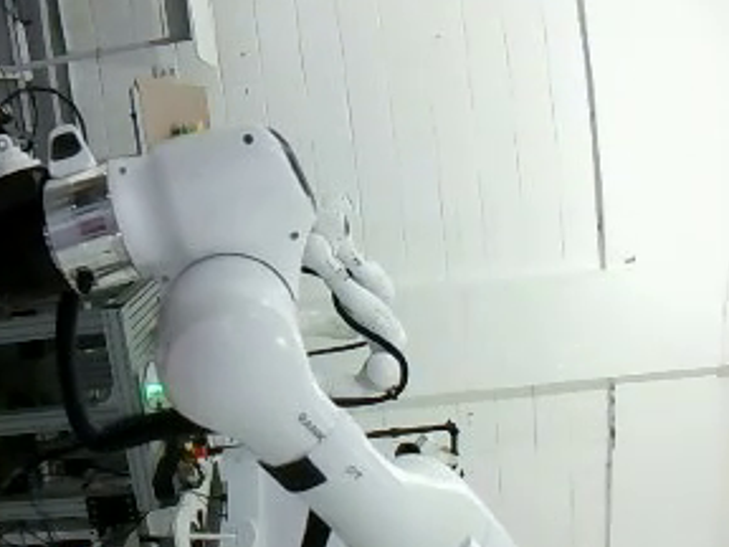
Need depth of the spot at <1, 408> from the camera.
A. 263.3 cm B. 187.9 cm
A
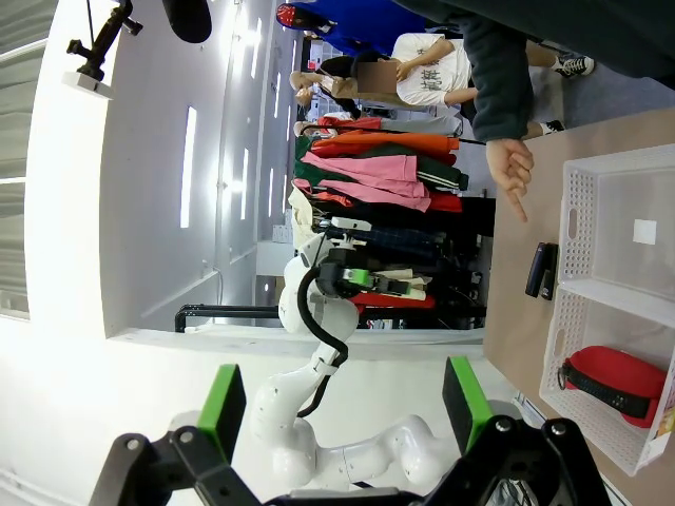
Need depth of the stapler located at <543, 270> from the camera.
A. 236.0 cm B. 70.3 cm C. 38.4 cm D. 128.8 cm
B
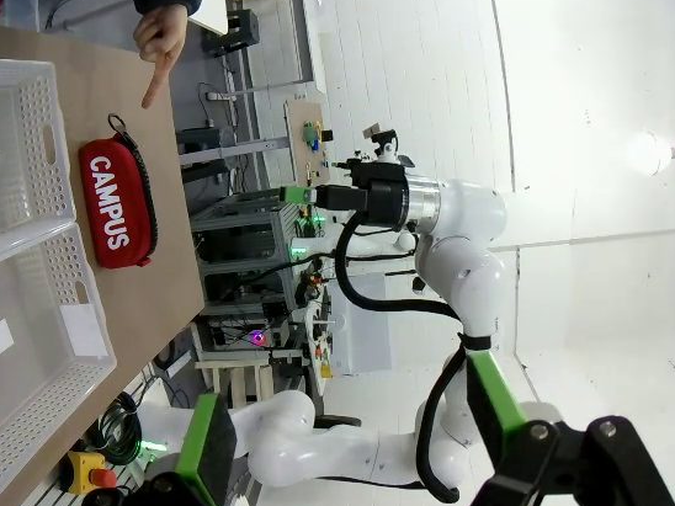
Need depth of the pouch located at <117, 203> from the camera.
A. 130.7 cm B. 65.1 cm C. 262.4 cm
B
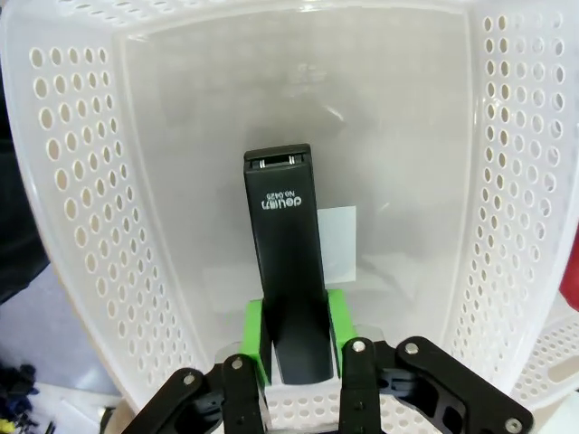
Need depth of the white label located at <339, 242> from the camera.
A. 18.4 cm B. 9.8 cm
A
